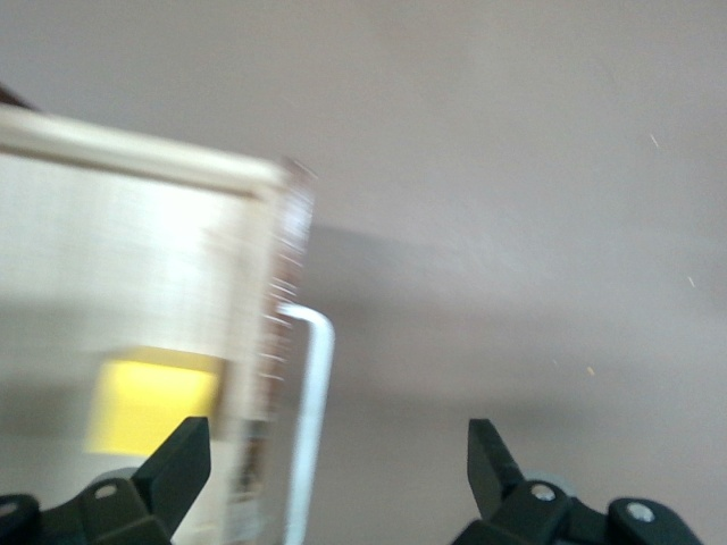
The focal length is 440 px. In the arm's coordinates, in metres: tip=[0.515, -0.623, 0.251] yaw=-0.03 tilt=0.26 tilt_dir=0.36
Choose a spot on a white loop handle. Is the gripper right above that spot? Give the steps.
White loop handle: at (311, 399)
Going straight down, the gripper lands at: (293, 347)
Gap right in the picture ~ 0.016 m
Gap up in the picture ~ -0.050 m
Picture right, in the arm's axes = (cos(yaw), sin(yaw)) = (cos(-0.03), sin(-0.03)) = (1.000, -0.030)
Picture up, in the arm's axes = (-sin(yaw), cos(yaw)) = (0.030, 1.000)
Move = gap right * picture right + gap up * picture up = 0.016 * (1.000, -0.030) + (-0.050) * (0.030, 1.000) = (0.015, -0.050) m
New position = tip + move = (0.515, -0.623) + (0.015, -0.050) = (0.530, -0.673) m
Length of the move = sqrt(0.015**2 + (-0.050)**2) = 0.052 m
Lined up (within 0.02 m)? 0.052 >= 0.02, so no
